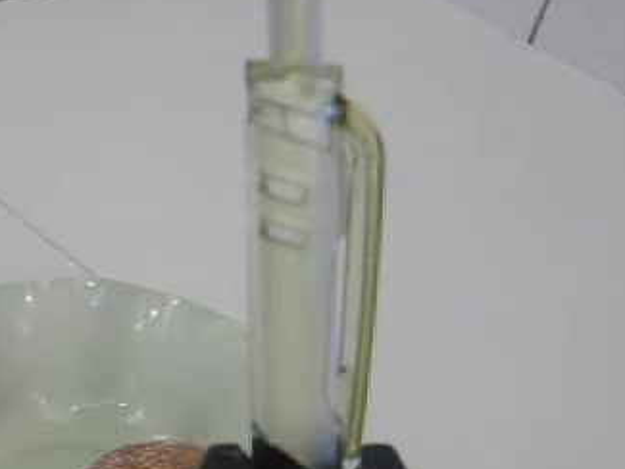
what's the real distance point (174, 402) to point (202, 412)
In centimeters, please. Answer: Straight line: 1.7 centimeters.
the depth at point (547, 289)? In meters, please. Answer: Somewhere near 0.661 meters.
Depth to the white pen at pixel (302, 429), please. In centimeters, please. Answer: The camera is 10.7 centimeters from the white pen at pixel (302, 429).
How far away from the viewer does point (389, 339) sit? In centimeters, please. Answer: Point (389, 339) sits about 58.0 centimeters away.
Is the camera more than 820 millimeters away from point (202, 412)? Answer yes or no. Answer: No.
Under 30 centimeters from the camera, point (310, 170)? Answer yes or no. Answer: Yes.
